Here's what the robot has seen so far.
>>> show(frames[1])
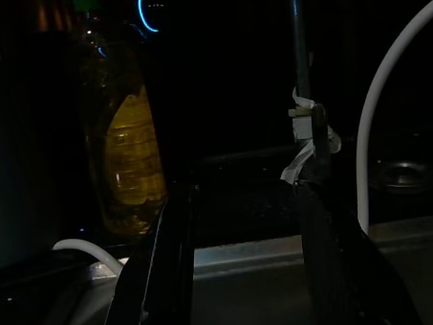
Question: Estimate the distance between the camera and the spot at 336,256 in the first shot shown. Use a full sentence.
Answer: The distance from the camera to the spot at 336,256 in the first shot shown is 0.077 m.

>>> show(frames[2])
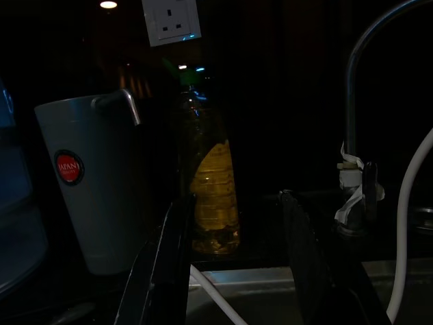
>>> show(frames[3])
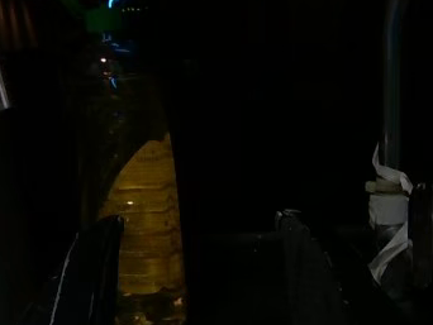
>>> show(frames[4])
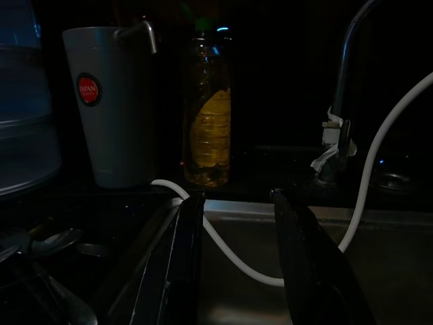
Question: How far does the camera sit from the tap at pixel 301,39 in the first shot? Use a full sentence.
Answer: The distance from the camera to the tap at pixel 301,39 in the first shot is 0.374 m.

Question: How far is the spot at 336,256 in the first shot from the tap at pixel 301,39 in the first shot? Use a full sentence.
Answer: The spot at 336,256 in the first shot and the tap at pixel 301,39 in the first shot are 0.334 m apart.

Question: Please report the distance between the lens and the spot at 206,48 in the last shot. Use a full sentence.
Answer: The spot at 206,48 in the last shot lies at roughly 0.405 m from the camera.

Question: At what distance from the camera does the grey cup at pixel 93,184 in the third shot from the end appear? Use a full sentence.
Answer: The distance from the camera to the grey cup at pixel 93,184 in the third shot from the end is 0.344 m.

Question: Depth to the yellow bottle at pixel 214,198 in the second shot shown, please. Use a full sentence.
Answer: The yellow bottle at pixel 214,198 in the second shot shown lies at roughly 0.403 m from the camera.

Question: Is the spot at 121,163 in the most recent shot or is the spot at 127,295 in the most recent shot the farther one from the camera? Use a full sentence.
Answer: In terms of distance to the camera, between the spot at 121,163 in the most recent shot and the spot at 127,295 in the most recent shot the larger belongs to the spot at 121,163 in the most recent shot.

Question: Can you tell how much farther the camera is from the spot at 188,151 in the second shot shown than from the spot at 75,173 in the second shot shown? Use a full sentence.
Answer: The distance from the camera to the spot at 188,151 in the second shot shown exceeds that to the spot at 75,173 in the second shot shown by 0.056 m.

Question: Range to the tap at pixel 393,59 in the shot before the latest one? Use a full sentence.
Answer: The distance from the camera to the tap at pixel 393,59 in the shot before the latest one is 0.378 m.

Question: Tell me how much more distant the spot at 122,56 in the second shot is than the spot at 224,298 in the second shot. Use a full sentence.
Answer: The distance from the camera to the spot at 122,56 in the second shot minus the distance to the spot at 224,298 in the second shot comes out to 0.069 m.

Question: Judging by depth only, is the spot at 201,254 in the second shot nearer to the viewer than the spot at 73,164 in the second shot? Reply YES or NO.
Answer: NO.

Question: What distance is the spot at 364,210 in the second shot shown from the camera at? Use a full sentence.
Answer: The camera sees the spot at 364,210 in the second shot shown at a depth of 0.342 m.

